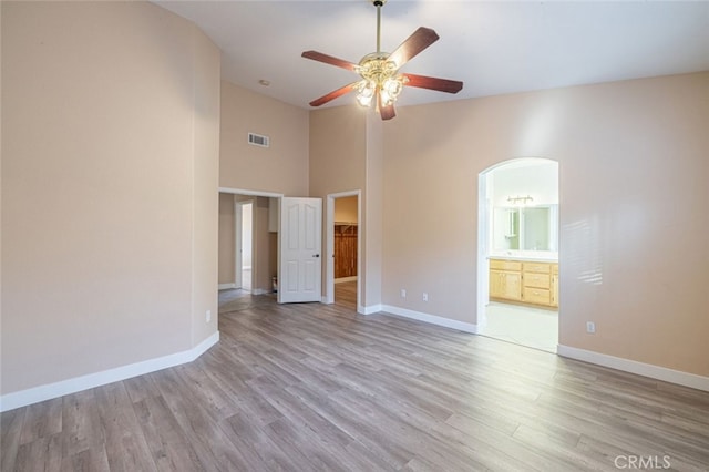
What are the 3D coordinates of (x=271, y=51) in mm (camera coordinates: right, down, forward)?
(-1030, -2303, 3746)

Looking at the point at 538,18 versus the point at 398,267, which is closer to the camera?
the point at 538,18

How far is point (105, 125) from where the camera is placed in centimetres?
277

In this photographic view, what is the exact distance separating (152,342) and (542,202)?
677 cm

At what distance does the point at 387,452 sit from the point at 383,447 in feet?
0.17

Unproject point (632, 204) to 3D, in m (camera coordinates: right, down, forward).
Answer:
(2.89, -0.33, 3.13)

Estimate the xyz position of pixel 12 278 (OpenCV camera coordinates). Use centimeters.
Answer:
(-272, 34, 238)

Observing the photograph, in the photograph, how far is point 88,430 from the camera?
216 cm

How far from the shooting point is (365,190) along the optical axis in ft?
17.1

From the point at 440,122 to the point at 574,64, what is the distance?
178cm

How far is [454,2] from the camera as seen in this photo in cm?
256

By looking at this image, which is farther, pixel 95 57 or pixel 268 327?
pixel 268 327

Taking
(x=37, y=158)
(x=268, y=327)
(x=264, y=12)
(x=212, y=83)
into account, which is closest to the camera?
(x=37, y=158)

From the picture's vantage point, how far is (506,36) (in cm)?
286

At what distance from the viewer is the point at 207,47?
138 inches

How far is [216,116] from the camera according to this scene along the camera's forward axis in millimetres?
3734

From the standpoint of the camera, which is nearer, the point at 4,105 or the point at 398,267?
the point at 4,105

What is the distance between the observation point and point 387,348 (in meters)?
3.71

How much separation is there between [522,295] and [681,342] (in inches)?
114

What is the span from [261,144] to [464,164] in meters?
3.51

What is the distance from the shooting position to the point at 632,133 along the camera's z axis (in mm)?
3127

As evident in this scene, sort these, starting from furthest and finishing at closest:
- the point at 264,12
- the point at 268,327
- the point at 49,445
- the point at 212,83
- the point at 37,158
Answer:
the point at 268,327 → the point at 212,83 → the point at 264,12 → the point at 37,158 → the point at 49,445

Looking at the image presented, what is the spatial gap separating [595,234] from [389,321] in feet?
9.60
